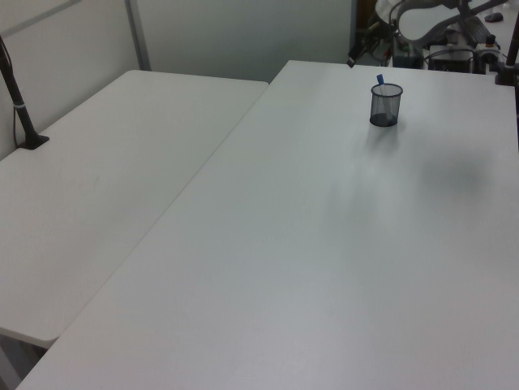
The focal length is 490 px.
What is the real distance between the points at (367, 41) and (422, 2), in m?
0.242
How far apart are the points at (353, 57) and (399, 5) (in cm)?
17.9
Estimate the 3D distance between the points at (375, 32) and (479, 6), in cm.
31.2
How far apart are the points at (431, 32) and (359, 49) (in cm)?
24.2
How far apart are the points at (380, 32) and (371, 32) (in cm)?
2.7
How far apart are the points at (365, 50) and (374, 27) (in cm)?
7.1
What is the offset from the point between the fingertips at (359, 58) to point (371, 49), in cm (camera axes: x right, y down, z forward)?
3.6, -2.7, 0.9
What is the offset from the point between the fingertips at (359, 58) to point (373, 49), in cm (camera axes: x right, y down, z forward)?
3.9, -2.8, 0.4
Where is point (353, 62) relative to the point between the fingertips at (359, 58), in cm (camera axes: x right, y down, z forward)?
-2.4, 2.3, -4.2
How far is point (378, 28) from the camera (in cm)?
123.7
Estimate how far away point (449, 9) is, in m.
1.006
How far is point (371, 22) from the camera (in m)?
1.244
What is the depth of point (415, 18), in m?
1.051
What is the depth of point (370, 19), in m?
1.253
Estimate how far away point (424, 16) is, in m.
1.040
